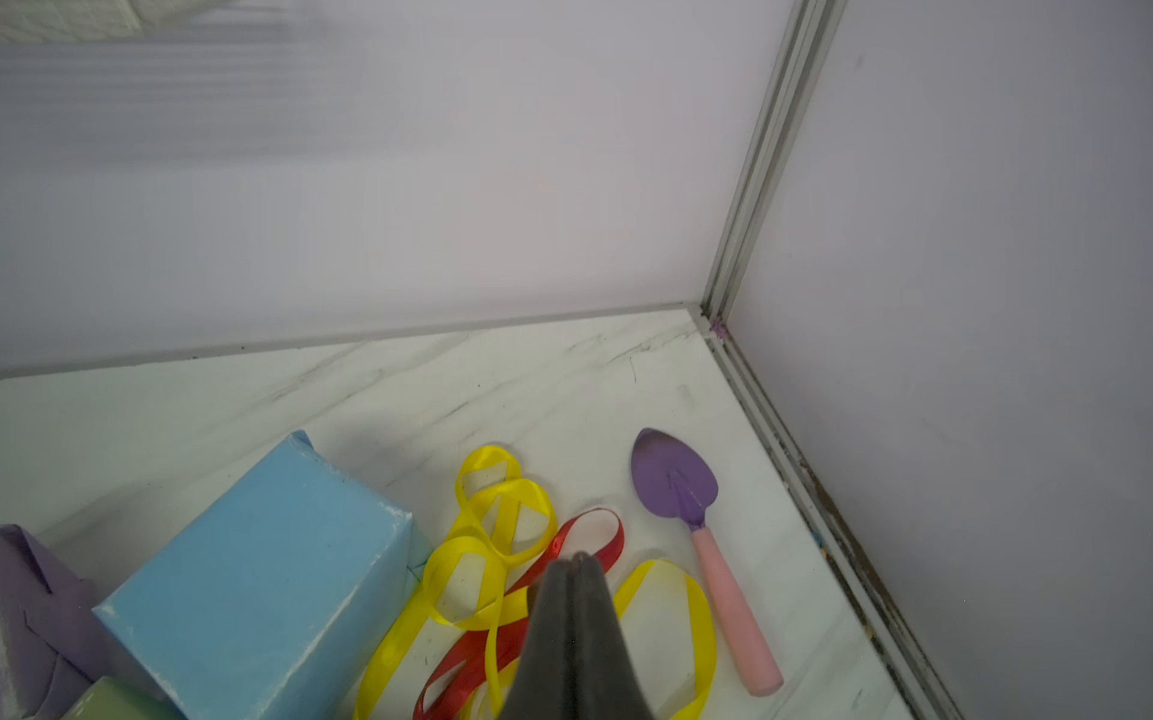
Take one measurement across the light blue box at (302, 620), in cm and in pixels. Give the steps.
Actual size ~ 14.6 cm
Endpoints: (204, 511), (355, 679)
Apparent size = sqrt((355 - 204)**2 + (679 - 511)**2) = 226 px
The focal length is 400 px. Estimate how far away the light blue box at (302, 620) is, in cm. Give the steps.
Depth = focal length * actual size / apparent size = 400 * 14.6 / 226 = 25.8 cm
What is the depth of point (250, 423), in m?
0.416
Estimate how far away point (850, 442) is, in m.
0.398
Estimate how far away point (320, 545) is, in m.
0.264
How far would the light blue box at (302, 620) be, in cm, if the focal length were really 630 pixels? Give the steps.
Depth = focal length * actual size / apparent size = 630 * 14.6 / 226 = 40.7 cm
